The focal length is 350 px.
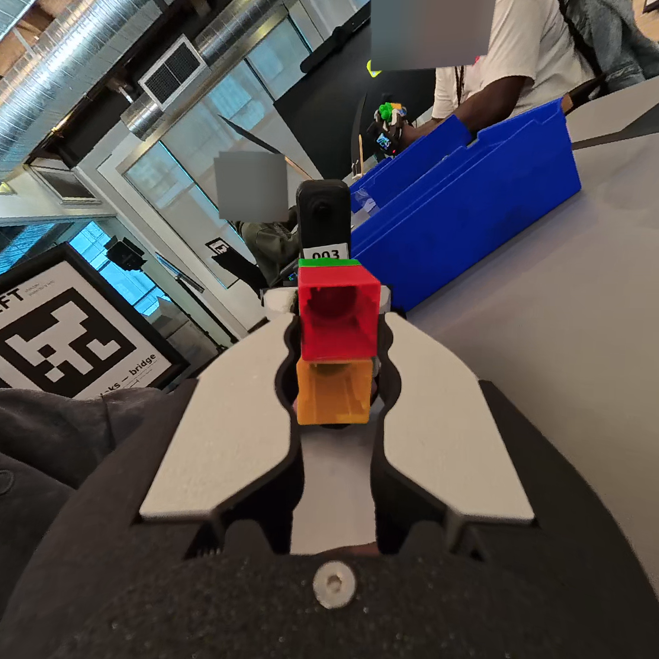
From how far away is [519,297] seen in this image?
32.1 cm

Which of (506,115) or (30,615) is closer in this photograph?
(30,615)

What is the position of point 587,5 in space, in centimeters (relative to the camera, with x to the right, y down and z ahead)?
(72.8, -90.5, 99.4)

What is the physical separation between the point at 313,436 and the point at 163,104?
4.699 metres

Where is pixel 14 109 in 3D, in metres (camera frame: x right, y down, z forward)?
(-2.384, -1.659, 2.808)

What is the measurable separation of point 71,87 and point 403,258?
3755 mm

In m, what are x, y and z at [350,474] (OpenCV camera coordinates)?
(0.018, 0.119, 0.280)

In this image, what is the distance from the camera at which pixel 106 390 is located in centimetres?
64.3

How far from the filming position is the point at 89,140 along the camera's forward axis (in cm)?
441.4

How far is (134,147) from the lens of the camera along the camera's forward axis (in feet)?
15.162

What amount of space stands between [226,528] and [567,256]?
369 mm

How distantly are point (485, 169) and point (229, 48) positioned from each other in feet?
15.346

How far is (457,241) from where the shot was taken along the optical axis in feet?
1.389

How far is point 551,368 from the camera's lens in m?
0.231

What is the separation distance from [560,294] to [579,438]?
150 millimetres

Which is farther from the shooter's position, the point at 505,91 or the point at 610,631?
the point at 505,91

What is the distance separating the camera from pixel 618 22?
3.130 feet

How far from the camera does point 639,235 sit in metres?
0.281

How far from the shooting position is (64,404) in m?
0.436
